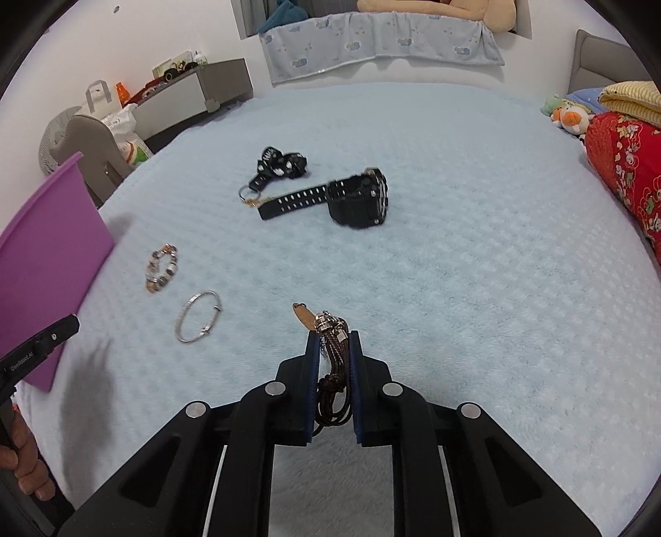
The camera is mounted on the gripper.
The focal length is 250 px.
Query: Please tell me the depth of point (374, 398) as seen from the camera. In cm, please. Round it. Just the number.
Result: 8
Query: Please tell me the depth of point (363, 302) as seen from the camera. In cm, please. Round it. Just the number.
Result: 18
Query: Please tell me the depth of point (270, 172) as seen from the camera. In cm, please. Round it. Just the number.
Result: 32
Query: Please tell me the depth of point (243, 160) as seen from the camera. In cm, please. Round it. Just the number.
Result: 41
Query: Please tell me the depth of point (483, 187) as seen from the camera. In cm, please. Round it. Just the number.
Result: 26
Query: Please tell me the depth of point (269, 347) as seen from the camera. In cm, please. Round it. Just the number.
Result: 17
